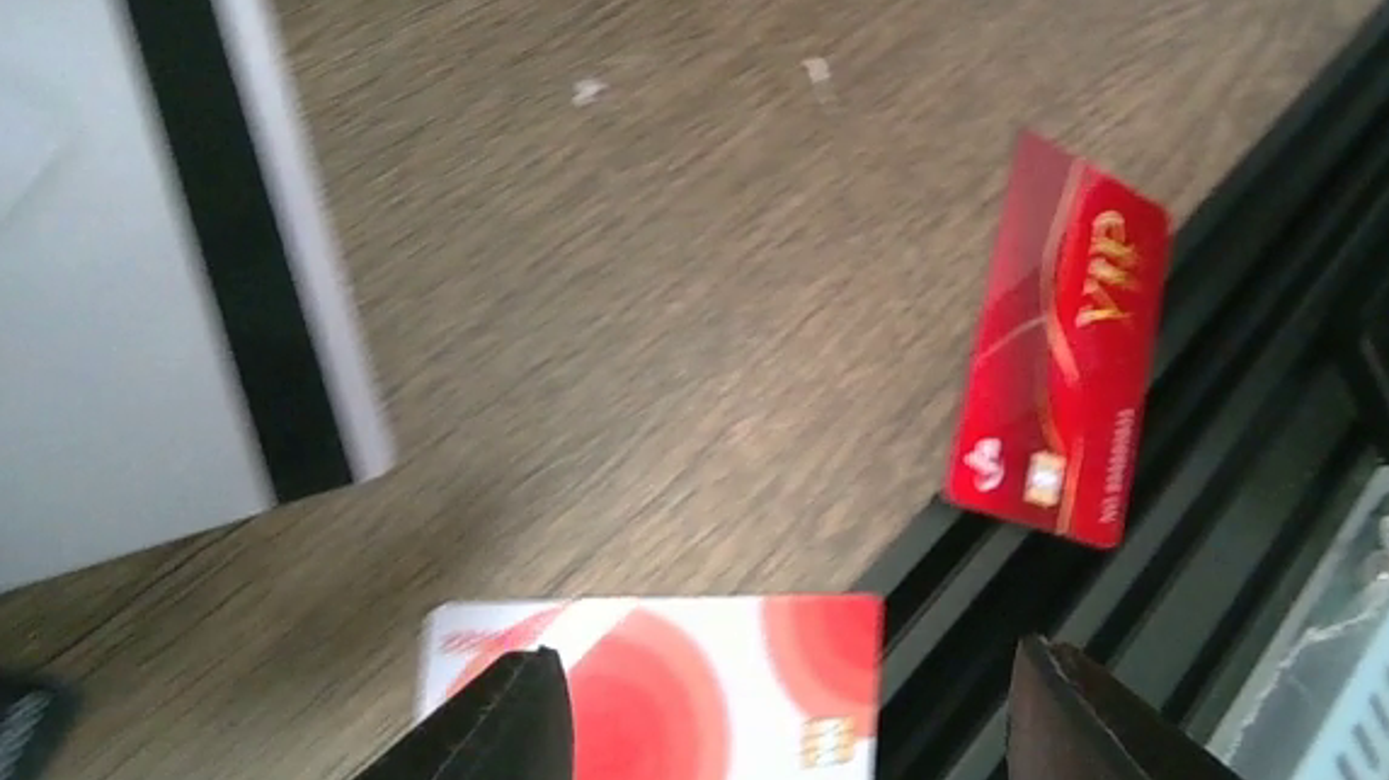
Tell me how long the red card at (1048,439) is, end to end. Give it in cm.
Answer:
8.5 cm
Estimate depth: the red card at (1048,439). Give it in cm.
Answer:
21.2 cm
